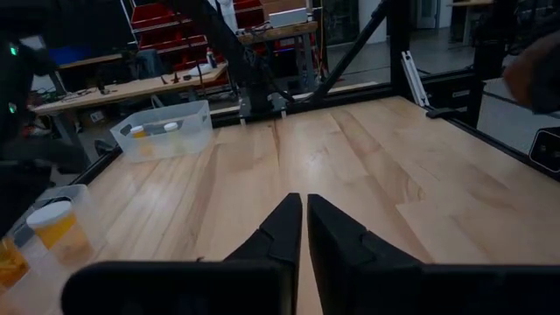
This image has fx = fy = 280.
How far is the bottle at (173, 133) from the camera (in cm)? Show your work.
Actual size ~ 6.8 cm
Endpoints: (169, 123), (182, 153)
Size in the image = sqrt((182 - 169)**2 + (153 - 123)**2) = 33 px
Depth = focal length * actual size / size in the image = 280 * 6.8 / 33 = 57.7 cm
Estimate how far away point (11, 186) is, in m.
0.243
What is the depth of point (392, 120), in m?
0.598
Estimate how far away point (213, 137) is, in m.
0.684
